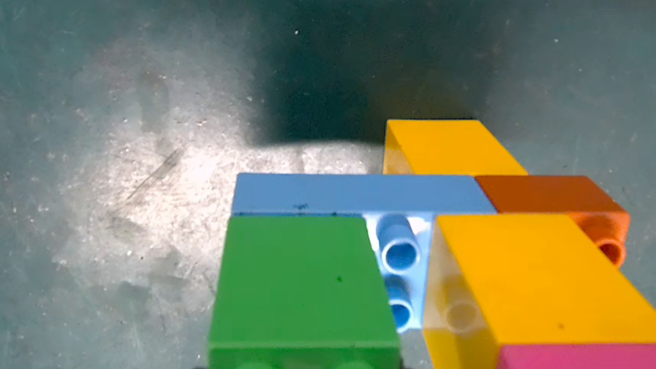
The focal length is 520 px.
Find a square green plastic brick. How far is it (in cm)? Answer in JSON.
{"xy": [303, 334], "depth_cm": 8.4}
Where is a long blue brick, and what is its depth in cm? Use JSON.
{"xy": [395, 203], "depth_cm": 12.1}
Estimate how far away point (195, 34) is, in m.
0.16
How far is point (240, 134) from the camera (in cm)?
16.7
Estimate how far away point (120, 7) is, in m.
0.15
